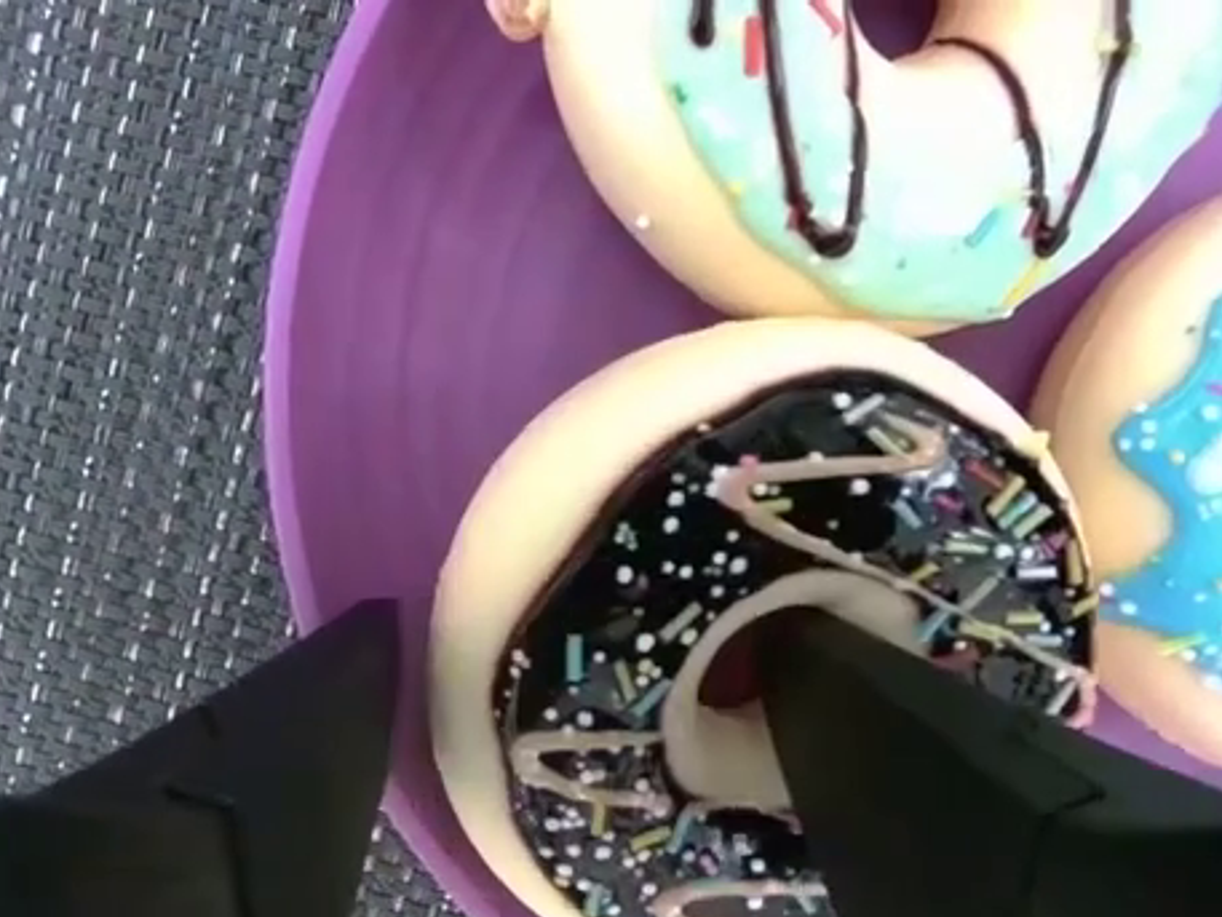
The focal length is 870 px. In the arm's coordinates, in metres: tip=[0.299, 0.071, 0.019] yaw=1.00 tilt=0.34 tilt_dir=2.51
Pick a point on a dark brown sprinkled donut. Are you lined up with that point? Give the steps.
Dark brown sprinkled donut: at (568, 576)
Where the gripper would land: (586, 641)
Error right in the picture ≈ -0.004 m
Error up in the picture ≈ 0.010 m
Picture right, in the arm's axes = (cos(yaw), sin(yaw)) = (cos(1.00), sin(1.00)) = (0.540, 0.841)
Picture up, in the arm's axes = (-sin(yaw), cos(yaw)) = (-0.841, 0.540)
Move = error right × picture right + error up × picture up = -0.004 × (0.540, 0.841) + 0.010 × (-0.841, 0.540) = (-0.011, 0.002) m
Target = tip + move = (0.299, 0.071) + (-0.011, 0.002) = (0.288, 0.073) m
Distance to move = √((-0.011)² + 0.002²) = 0.011 m
Lined up (within 0.02 m)? 0.011 < 0.02, so yes
